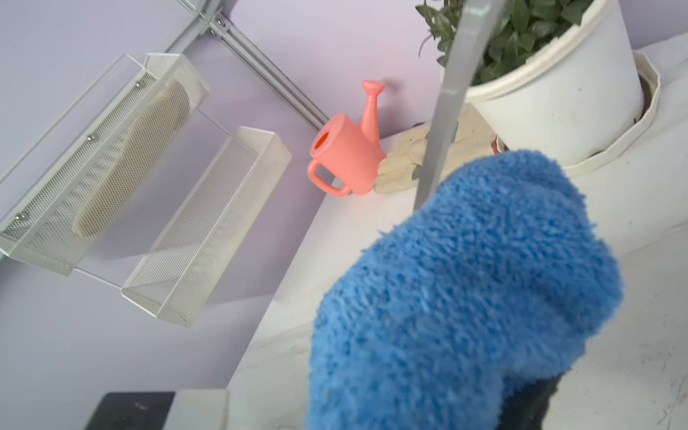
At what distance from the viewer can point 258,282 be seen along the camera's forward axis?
2.441 ft

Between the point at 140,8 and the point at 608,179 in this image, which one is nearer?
the point at 608,179

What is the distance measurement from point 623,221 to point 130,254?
0.706m

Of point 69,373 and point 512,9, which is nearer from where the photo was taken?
point 512,9

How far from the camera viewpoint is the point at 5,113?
552mm

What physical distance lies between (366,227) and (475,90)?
0.332 meters

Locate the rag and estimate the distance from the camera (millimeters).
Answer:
(453, 335), 52 millimeters

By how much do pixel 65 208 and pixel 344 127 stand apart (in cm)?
39.5

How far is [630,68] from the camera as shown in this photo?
271 millimetres

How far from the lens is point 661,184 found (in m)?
0.255

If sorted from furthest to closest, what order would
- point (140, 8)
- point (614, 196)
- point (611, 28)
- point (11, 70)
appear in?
point (140, 8) > point (11, 70) > point (614, 196) > point (611, 28)

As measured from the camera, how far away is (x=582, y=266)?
57mm

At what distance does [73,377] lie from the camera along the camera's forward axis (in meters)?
0.581

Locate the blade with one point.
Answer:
[460, 67]

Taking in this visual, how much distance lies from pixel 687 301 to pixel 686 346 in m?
0.030

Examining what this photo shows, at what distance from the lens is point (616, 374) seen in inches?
8.55

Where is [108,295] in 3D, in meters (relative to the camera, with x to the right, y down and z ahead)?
(-0.388, 0.125, 0.610)

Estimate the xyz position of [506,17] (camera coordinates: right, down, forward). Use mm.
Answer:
(130, -146, 251)

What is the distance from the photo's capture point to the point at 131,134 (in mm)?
504
